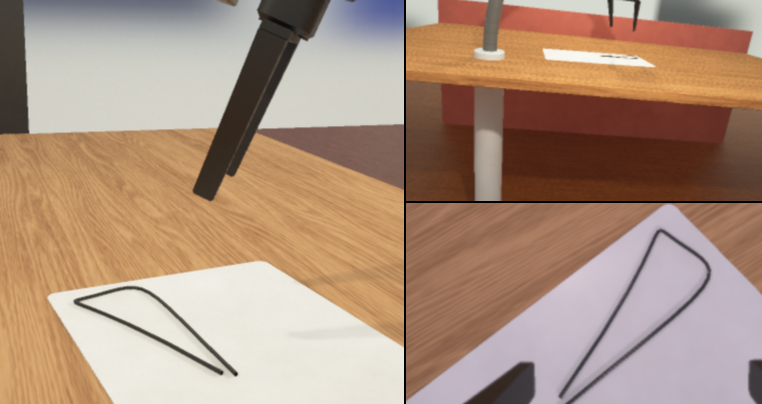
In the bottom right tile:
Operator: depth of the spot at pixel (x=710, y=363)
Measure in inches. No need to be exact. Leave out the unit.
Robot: 8
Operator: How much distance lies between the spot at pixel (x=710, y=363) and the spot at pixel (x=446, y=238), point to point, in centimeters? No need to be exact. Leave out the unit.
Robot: 26
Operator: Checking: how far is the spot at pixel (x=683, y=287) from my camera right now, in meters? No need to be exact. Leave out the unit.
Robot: 0.23
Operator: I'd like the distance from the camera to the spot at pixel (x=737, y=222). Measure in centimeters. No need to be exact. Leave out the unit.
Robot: 23
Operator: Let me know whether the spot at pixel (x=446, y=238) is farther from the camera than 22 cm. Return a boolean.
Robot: true
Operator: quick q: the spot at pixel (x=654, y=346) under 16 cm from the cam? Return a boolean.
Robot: false
